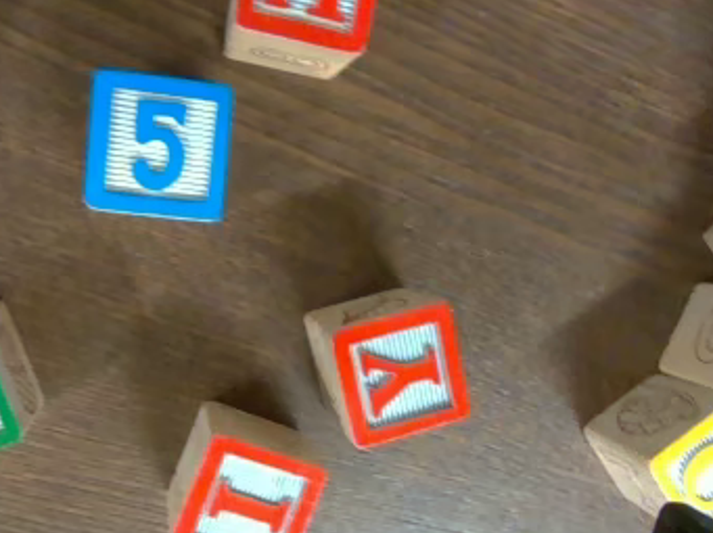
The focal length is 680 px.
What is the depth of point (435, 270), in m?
0.194
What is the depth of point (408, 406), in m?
0.166
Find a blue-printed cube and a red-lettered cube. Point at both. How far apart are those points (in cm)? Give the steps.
Blue-printed cube: pixel (159, 120), depth ≈ 14.8 cm
Red-lettered cube: pixel (243, 494), depth ≈ 16.3 cm
Difference in the image plane ≈ 8.7 cm
Depth difference = 16.3 − 14.8 = 1.5 cm
Distance = √(difference in the image plane² + depth difference²) = √(8.7² + 1.5²) = 8.8 cm
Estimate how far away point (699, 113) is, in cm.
19.8
